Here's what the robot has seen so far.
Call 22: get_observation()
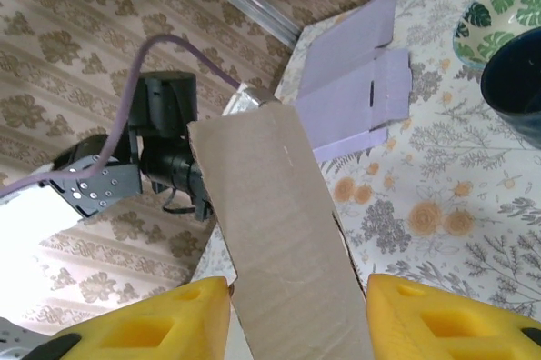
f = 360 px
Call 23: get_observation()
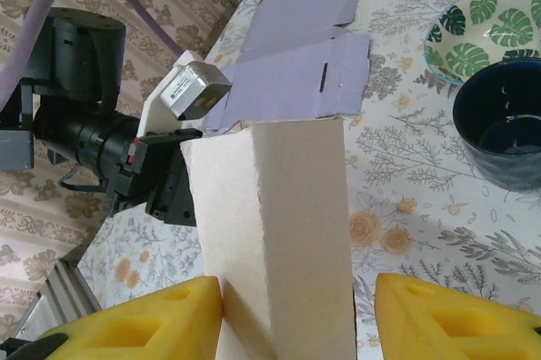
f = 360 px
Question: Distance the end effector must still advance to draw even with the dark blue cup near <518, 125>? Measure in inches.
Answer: 9.7

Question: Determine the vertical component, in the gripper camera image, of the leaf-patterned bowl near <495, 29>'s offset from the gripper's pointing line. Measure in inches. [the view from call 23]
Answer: up: 1.4

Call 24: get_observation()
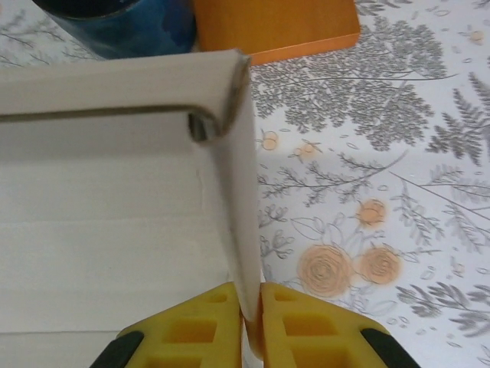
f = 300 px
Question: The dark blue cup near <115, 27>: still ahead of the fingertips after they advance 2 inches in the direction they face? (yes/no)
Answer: Yes.

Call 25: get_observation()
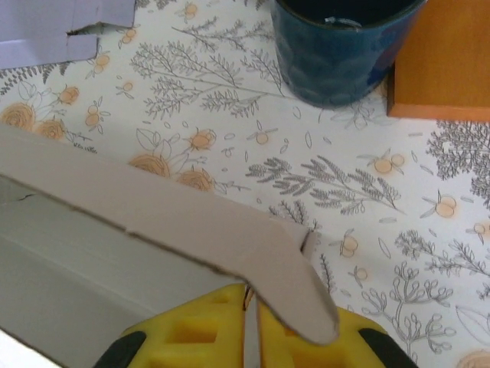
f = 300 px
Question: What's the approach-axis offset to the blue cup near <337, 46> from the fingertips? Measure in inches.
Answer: 4.1

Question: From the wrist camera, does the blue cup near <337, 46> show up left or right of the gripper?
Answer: right

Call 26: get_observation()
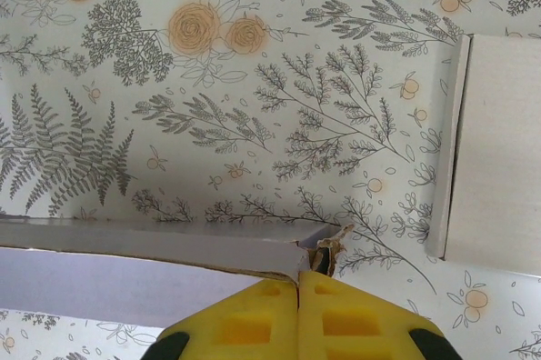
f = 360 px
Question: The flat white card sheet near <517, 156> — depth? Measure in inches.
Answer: 7.6

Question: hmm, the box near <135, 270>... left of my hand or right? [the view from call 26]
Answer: left

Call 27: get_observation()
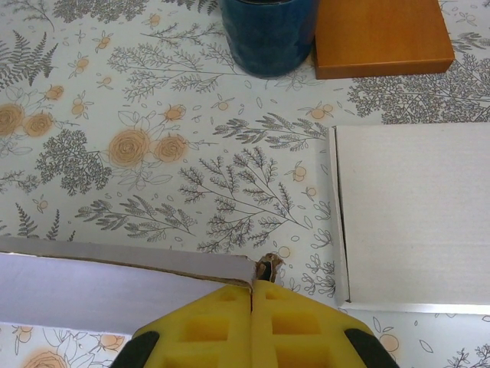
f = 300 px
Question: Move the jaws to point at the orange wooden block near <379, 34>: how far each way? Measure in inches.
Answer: right: 4.9 and up: 3.2

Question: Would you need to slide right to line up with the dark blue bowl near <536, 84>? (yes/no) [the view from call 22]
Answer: Yes.

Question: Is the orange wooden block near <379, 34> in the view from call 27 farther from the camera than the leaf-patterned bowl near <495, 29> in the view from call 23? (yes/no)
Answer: No.

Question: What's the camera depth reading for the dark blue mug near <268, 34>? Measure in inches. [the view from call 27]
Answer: 9.4

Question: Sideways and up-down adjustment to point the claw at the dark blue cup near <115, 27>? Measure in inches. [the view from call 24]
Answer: left: 2.9 and up: 3.2

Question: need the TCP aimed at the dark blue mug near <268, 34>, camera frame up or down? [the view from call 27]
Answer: up

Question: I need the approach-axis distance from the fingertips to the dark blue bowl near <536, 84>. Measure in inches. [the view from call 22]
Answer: 10.9

